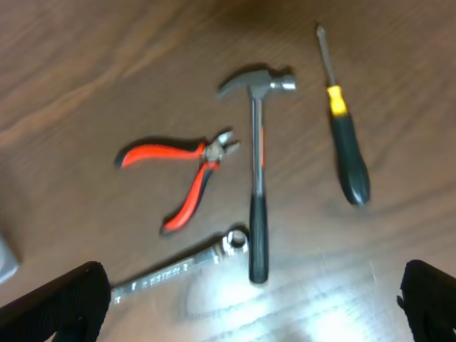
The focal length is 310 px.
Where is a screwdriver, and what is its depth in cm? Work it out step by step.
Position in the image: (351, 164)
Edges: (316, 28), (360, 204)
Size in pixels = sqrt((360 - 316)**2 + (204 - 28)**2) = 181 px
Real size ~ 14.9 cm
Depth = focal length * real size / size in pixels = 310 * 14.9 / 181 = 25.5 cm
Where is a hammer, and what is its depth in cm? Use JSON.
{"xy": [262, 80], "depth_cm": 25.1}
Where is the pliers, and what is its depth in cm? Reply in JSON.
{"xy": [152, 147], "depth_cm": 26.7}
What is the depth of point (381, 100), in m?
0.259
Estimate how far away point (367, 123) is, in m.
0.262
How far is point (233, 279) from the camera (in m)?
0.287
